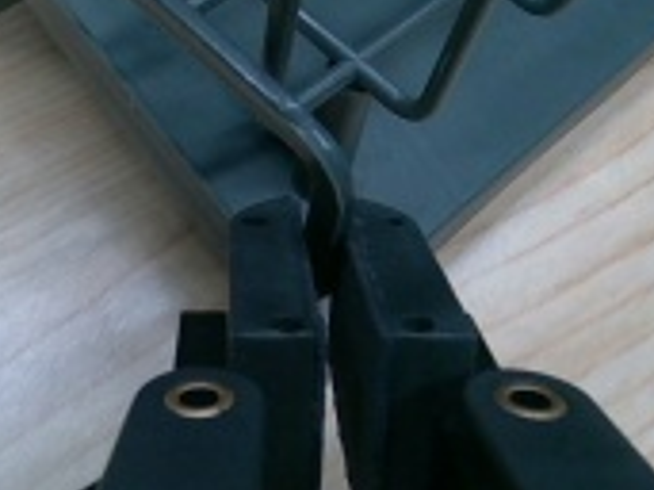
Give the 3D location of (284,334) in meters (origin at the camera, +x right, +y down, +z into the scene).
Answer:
(-0.004, 0.008, 0.074)

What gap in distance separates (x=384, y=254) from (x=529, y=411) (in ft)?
0.081

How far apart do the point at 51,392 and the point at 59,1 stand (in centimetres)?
6.0

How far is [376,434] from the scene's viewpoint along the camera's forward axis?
0.078 meters

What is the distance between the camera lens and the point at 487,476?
0.066 m

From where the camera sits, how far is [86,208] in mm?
141

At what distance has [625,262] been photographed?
155 mm

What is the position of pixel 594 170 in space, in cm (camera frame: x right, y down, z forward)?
(5.0, -1.4, 16.3)

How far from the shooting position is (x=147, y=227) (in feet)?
0.466

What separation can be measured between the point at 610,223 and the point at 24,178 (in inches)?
4.17

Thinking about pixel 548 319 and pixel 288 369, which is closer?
pixel 288 369

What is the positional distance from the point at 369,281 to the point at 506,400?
19 mm

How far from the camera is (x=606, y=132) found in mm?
167

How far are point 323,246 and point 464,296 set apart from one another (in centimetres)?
5.8

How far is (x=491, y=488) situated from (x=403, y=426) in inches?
0.51

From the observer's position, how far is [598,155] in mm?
164

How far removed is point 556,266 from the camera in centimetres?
15.2

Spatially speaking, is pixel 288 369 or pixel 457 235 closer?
pixel 288 369

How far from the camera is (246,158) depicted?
0.373 ft

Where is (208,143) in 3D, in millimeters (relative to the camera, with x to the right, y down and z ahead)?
(-17, -14, 113)
